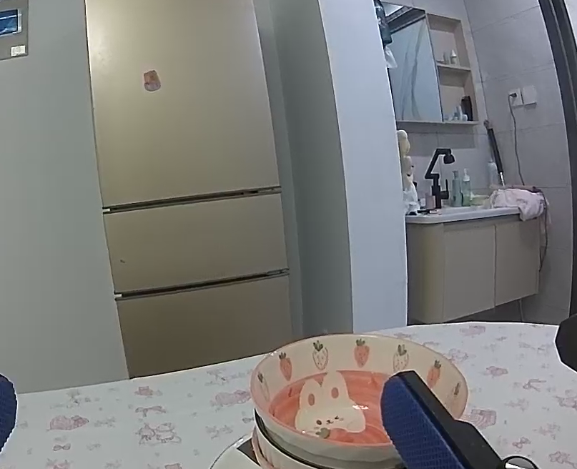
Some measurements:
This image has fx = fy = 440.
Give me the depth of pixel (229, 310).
Roughly 1.27m from the viewpoint.

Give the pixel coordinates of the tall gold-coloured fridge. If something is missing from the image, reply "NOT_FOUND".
(186, 165)

